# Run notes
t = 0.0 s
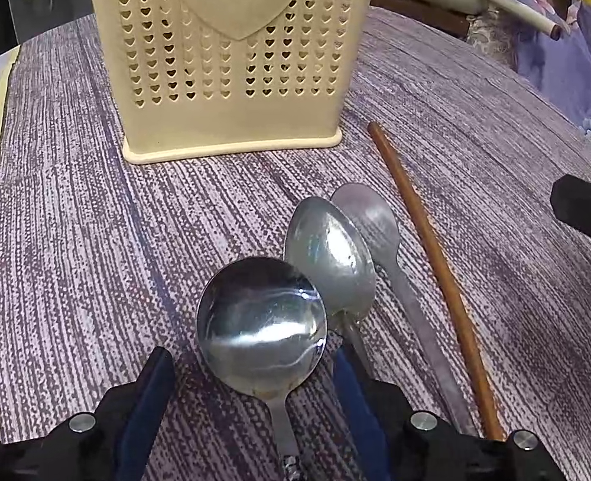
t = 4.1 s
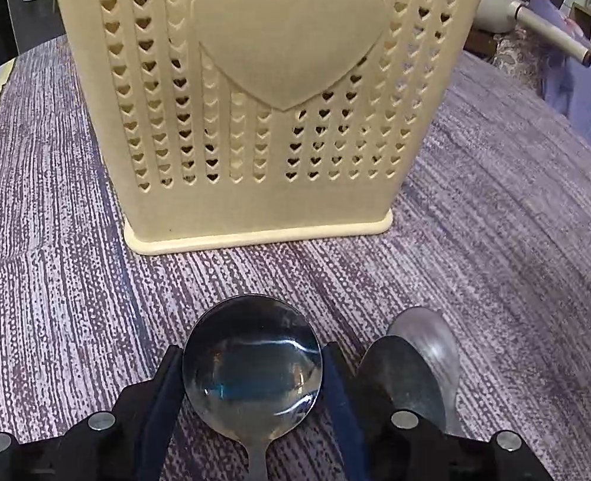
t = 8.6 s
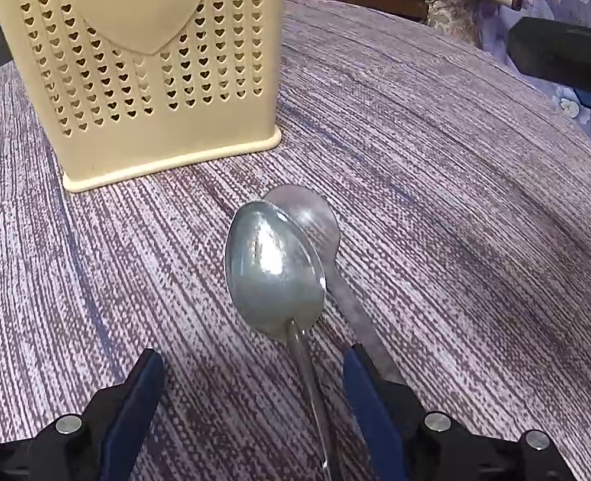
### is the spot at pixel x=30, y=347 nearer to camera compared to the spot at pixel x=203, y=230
yes

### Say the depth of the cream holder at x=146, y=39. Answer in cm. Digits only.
13

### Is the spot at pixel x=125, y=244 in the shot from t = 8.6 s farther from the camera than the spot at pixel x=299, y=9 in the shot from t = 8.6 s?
no

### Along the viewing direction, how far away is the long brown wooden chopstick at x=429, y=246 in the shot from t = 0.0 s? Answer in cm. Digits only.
17

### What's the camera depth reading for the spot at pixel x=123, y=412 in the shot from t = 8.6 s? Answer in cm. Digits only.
7

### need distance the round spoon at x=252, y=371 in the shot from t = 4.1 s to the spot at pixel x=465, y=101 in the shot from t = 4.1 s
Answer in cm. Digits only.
33

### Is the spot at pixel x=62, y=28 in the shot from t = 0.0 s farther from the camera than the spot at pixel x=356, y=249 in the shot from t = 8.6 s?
yes

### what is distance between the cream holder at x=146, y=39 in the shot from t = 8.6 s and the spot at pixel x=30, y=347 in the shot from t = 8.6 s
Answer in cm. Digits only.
14

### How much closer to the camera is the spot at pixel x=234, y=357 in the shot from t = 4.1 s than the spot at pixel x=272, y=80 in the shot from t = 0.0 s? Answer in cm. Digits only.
6

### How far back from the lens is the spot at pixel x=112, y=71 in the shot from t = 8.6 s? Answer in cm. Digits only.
14

